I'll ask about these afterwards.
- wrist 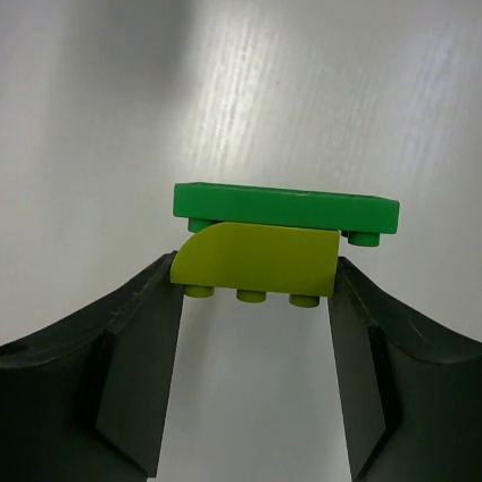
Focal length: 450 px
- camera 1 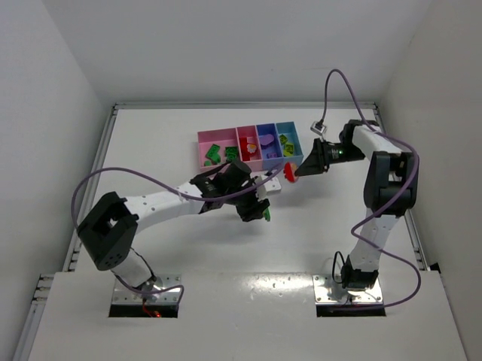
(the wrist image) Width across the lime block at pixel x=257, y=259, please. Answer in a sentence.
Side to side, the width of the lime block at pixel x=257, y=259 is about 2.3cm.

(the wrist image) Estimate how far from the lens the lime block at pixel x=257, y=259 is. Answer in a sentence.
Seen from the camera, the lime block at pixel x=257, y=259 lies at a depth of 12.4cm.

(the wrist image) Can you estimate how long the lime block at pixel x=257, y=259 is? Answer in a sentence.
The longest measurement of the lime block at pixel x=257, y=259 is around 4.5cm.

